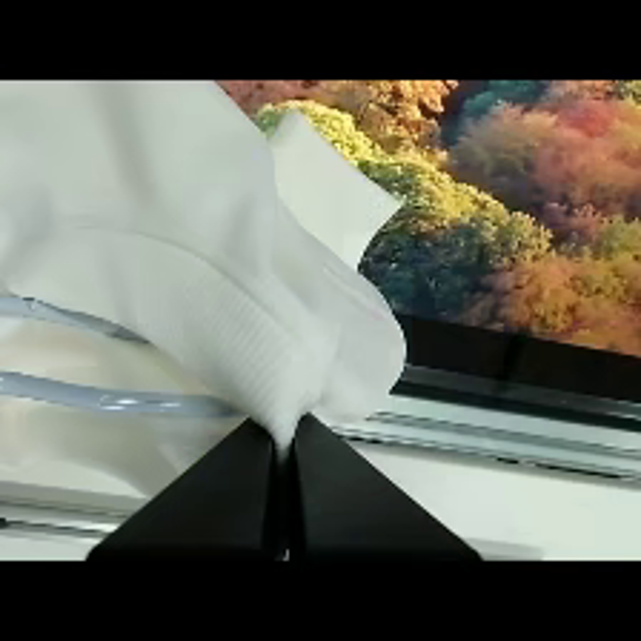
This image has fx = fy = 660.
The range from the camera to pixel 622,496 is 53.2 centimetres.
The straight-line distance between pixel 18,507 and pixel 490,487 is 36.1 centimetres.
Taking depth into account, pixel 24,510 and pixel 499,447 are 36.3 centimetres apart.
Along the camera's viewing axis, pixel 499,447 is 51.2 centimetres out.
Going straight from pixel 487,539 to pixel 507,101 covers 33.3 centimetres.
